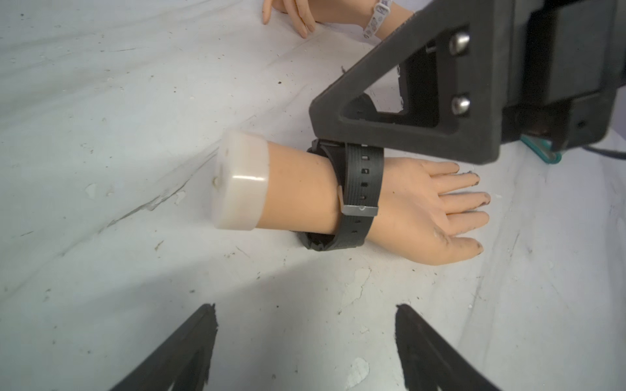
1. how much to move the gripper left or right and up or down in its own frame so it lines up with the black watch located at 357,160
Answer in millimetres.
26 mm right, 51 mm up.
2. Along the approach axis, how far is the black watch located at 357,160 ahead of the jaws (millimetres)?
Around 46 mm.
